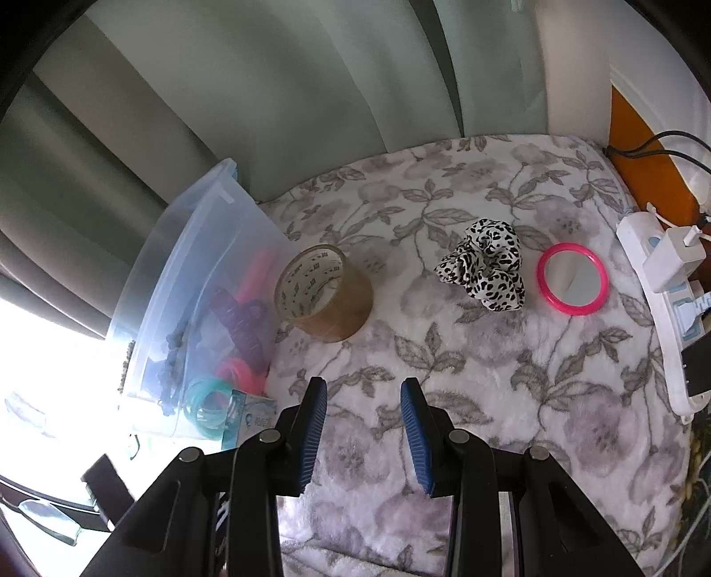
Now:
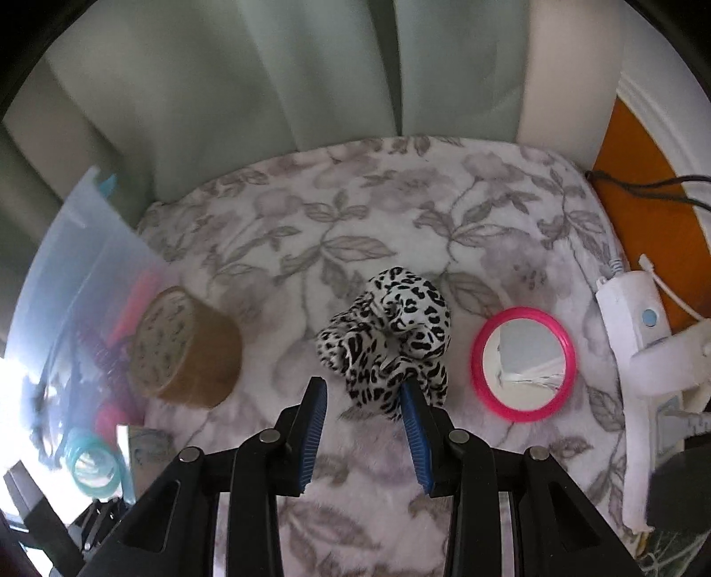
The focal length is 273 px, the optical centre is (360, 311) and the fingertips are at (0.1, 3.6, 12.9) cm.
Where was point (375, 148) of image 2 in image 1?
[447, 147]
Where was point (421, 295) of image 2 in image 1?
[502, 229]
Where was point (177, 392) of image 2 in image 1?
[321, 322]
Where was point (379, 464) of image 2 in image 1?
[486, 352]
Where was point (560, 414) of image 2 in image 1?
[603, 311]
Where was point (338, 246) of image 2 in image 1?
[435, 216]
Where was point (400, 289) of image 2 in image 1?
[488, 228]
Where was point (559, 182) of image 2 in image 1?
[583, 160]
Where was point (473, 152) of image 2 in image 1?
[518, 145]
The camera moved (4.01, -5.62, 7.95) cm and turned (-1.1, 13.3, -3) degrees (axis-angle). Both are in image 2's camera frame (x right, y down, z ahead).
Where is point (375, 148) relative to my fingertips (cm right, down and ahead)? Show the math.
Same point in image 1: (447, 147)
Lens distortion: too large to triangulate
Depth by eye ≈ 24.7 cm
Right of the camera ≈ 1.6 cm
Down from the camera ≈ -17.0 cm
From the fingertips = (right, down, depth) - fingertips = (1.6, -17.0, 24.7) - (0.1, 3.6, 12.9) = (1.5, -20.6, 11.8) cm
Would the fingertips close on that exact spot? no
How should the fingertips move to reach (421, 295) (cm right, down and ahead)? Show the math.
Same point in image 1: (502, 229)
Lens distortion: too large to triangulate
Depth by eye ≈ 12.9 cm
Right of the camera = (x - centre x) * depth / focal length = (421 - 360) * 12.9 / 273 = 2.9 cm
Down from the camera = (y - centre y) * depth / focal length = (295 - 311) * 12.9 / 273 = -0.8 cm
From the fingertips = (right, down, depth) - fingertips = (2.9, -0.8, 12.9) - (0.1, 3.6, 12.9) = (2.8, -4.4, 0.0) cm
Would the fingertips close on that exact spot? no
